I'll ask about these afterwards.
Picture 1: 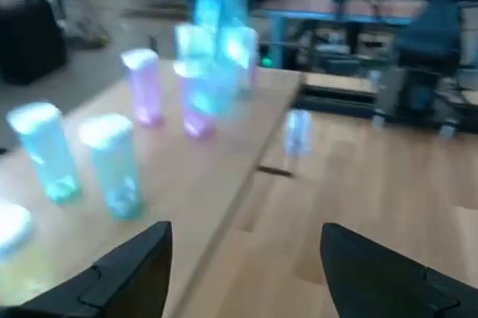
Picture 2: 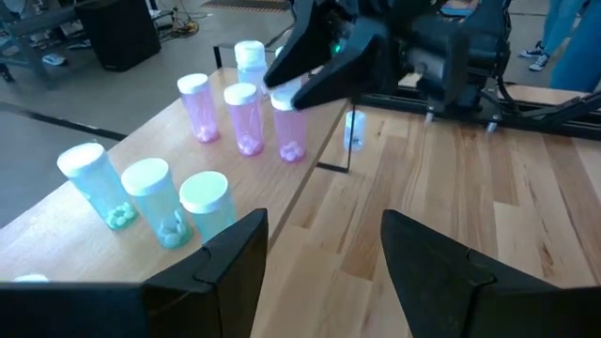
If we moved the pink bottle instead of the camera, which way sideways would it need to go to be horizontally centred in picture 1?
right

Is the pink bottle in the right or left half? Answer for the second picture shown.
left

